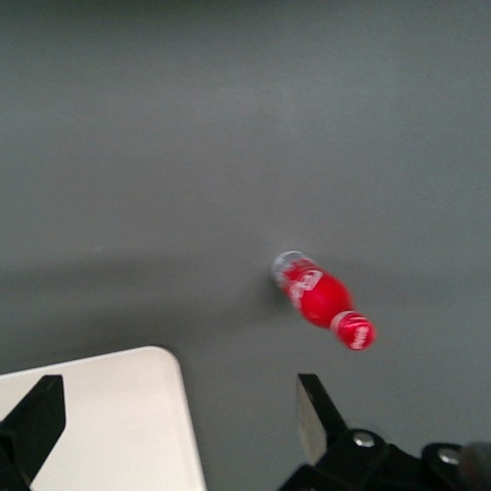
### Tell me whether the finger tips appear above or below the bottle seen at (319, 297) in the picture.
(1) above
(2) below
2

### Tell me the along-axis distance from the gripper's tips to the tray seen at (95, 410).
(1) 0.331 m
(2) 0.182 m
1

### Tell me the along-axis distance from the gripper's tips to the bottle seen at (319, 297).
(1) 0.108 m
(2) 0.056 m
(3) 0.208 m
3

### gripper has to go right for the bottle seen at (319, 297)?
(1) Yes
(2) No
1

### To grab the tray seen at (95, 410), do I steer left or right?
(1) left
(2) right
1

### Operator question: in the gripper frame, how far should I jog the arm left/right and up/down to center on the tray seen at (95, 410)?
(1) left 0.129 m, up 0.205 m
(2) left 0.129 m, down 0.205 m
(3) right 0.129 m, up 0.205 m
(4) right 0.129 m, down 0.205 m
2

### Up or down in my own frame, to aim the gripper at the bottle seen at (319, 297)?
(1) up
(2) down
2

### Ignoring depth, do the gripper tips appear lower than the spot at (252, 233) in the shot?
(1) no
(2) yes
2

